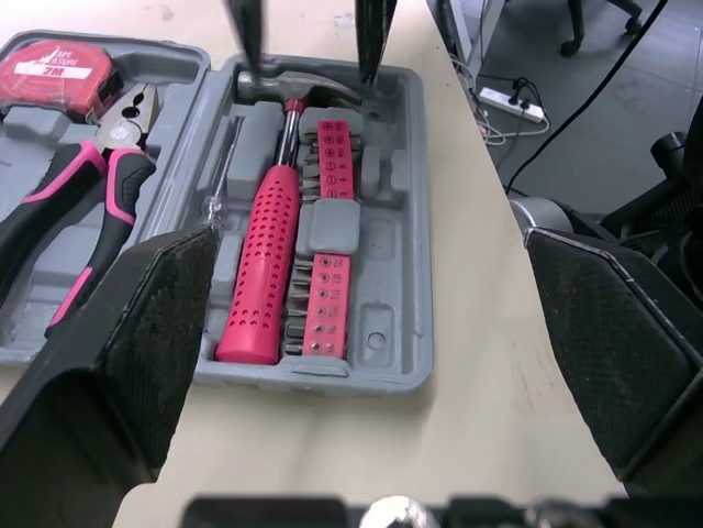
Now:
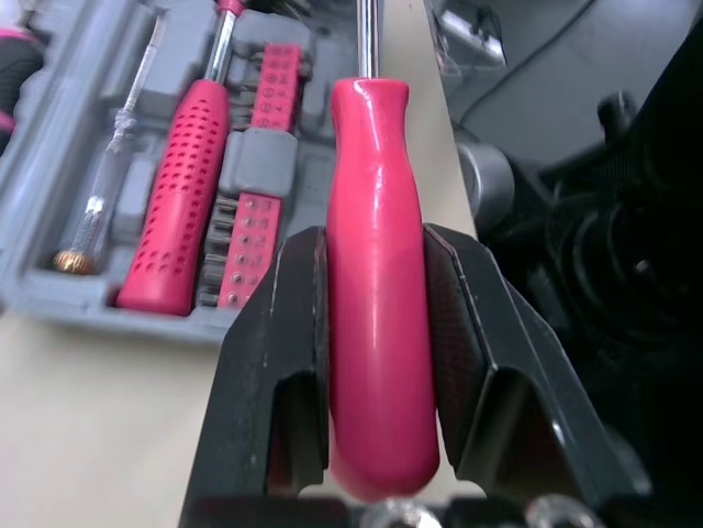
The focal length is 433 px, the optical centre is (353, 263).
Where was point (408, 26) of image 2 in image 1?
[447, 102]
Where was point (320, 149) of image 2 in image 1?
[380, 211]
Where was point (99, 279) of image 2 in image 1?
[201, 338]
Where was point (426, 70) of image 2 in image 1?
[469, 136]
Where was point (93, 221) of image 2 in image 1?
hidden
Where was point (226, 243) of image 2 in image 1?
[305, 299]
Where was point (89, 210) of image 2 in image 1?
hidden
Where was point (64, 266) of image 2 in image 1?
hidden
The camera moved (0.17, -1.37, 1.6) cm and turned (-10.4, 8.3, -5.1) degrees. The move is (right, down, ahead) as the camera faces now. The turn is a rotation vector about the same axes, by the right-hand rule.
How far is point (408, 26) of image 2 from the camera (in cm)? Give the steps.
Match in image 1: (447, 102)
Lens distortion: small
Corrected for the turn = (447, 102) rotated by (10.4, -8.3, 5.1) degrees = (406, 17)
Disparity in y = 17 - 26 = -9 px, too small to triangulate
Estimated depth ≈ 28.8 cm
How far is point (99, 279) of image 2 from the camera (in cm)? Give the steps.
Match in image 1: (201, 338)
Lens distortion: small
Corrected for the turn = (201, 338) rotated by (10.4, -8.3, 5.1) degrees = (126, 244)
Disparity in y = 244 - 279 = -35 px
Pixels from centre = 244 - 263 = -19 px
Depth = (focal length · move down - pixels from centre · move ahead) / disparity = (433 · (-1.37) - (-19) · 1.6) / (-35) = (-593.21 - (-30.4)) / (-35) = -562.81 / (-35) = 16.1 cm
